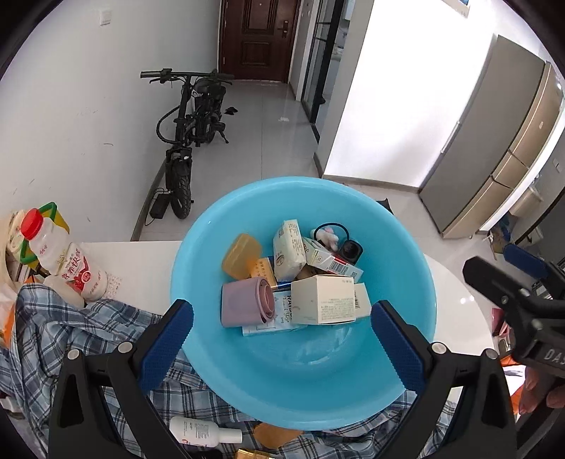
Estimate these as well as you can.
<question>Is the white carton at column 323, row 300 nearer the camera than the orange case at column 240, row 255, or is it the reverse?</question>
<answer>Looking at the white carton at column 323, row 300 and the orange case at column 240, row 255, what sits nearer the lens is the white carton.</answer>
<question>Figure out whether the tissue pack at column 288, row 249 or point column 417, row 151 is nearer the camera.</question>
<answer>Of point column 417, row 151 and the tissue pack at column 288, row 249, the lower depth value goes to the tissue pack at column 288, row 249.</answer>
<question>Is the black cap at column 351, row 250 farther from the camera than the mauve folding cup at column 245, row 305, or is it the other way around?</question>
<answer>Of the black cap at column 351, row 250 and the mauve folding cup at column 245, row 305, the more remote from the camera is the black cap.</answer>
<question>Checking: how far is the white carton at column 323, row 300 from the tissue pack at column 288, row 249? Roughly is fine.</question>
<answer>Between the white carton at column 323, row 300 and the tissue pack at column 288, row 249, the distance is 85 mm.</answer>
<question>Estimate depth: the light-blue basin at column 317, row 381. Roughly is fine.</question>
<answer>The camera is separated from the light-blue basin at column 317, row 381 by 227 mm.</answer>
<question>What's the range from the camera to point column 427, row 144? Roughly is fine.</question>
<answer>The camera is separated from point column 427, row 144 by 1282 mm.</answer>
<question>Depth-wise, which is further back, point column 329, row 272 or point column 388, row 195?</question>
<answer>Of point column 329, row 272 and point column 388, row 195, the one with the larger depth is point column 388, row 195.</answer>
